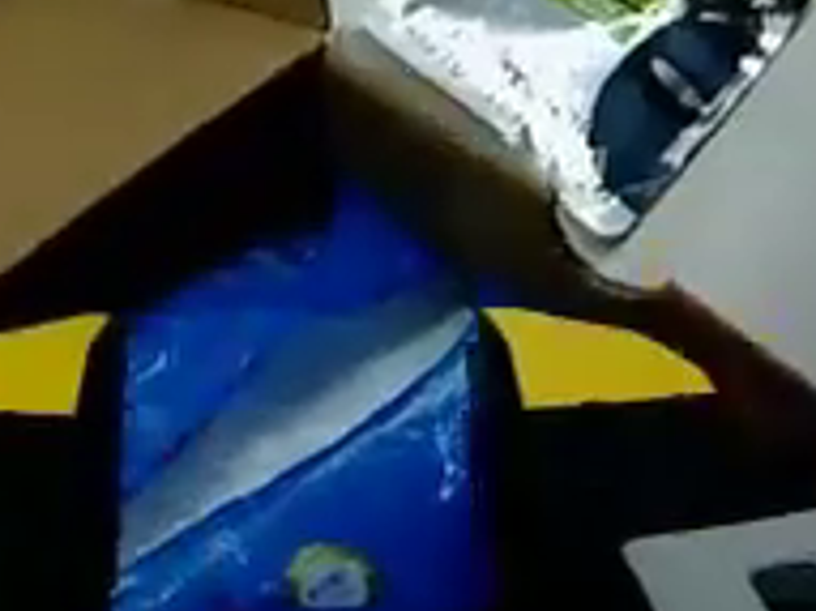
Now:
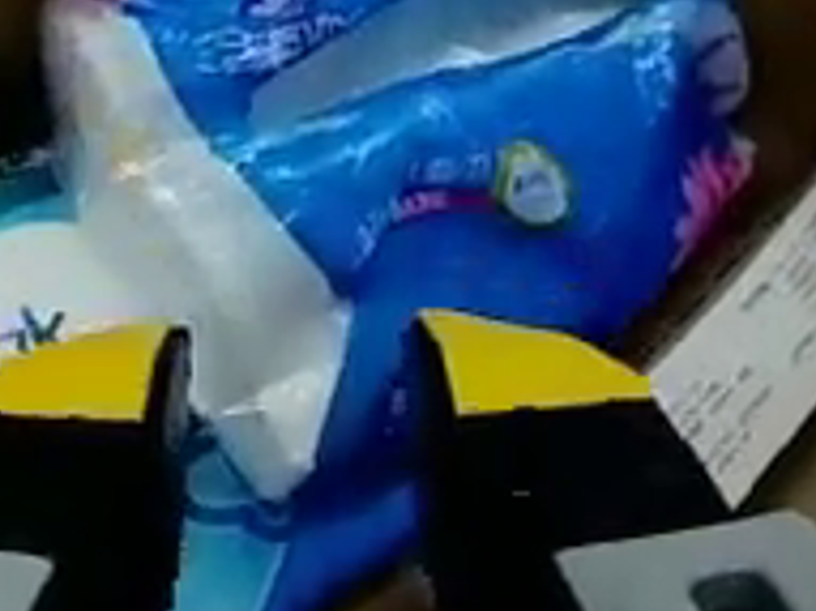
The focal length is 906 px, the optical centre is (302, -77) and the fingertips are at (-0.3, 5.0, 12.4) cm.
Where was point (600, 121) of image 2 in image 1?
[396, 509]
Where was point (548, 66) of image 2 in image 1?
[345, 463]
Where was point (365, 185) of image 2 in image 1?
out of view
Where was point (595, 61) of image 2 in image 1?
[391, 448]
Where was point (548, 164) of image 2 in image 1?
[346, 561]
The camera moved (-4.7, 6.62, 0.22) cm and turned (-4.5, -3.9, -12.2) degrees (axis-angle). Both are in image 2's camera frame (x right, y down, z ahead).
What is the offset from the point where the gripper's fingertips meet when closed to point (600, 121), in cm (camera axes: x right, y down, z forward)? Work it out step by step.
In image 1: (396, 509)
Lens distortion: too large to triangulate
Depth ≈ 15.0 cm
Right of the camera ≈ 5.2 cm
Down from the camera ≈ 3.5 cm
From the fingertips = (right, down, depth) − fingertips = (5.2, 3.5, 15.0) − (-0.3, 5.0, 12.4) = (5.5, -1.5, 2.6) cm
Is that point where the fingertips would close? no
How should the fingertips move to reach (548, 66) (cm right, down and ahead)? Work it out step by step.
In image 1: (345, 463)
Lens distortion: too large to triangulate
Depth ≈ 15.3 cm
Right of the camera ≈ 4.3 cm
Down from the camera ≈ 2.5 cm
From the fingertips = (right, down, depth) − fingertips = (4.3, 2.5, 15.3) − (-0.3, 5.0, 12.4) = (4.6, -2.5, 2.9) cm
Is that point where the fingertips would close? no
